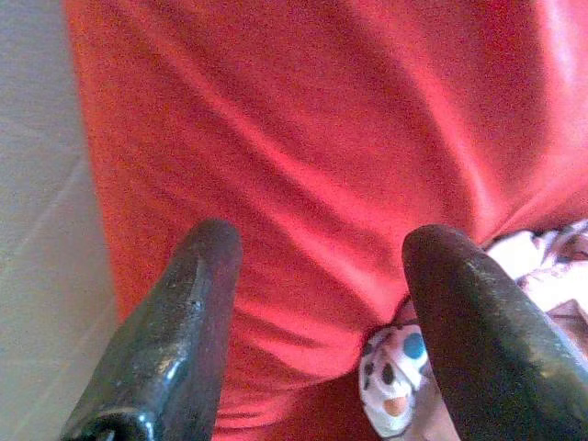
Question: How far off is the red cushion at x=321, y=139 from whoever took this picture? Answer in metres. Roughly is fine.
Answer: Close to 0.14 metres.

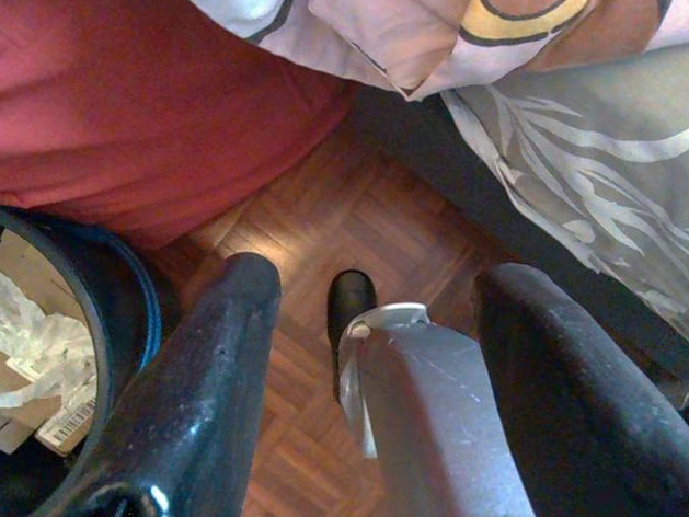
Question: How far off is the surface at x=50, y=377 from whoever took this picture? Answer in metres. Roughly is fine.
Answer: Close to 0.48 metres.

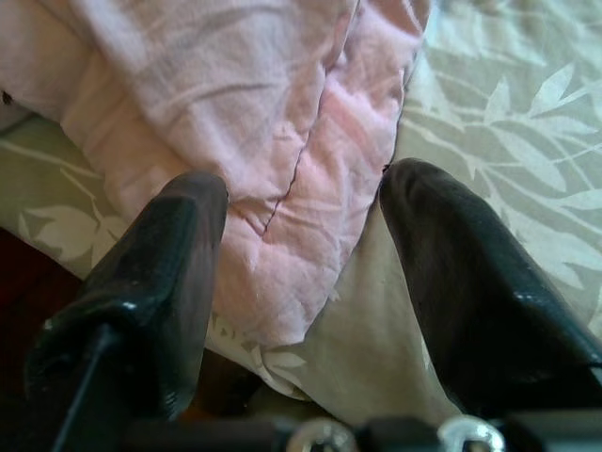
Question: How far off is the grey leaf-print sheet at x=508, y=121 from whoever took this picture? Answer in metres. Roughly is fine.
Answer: Close to 0.20 metres.

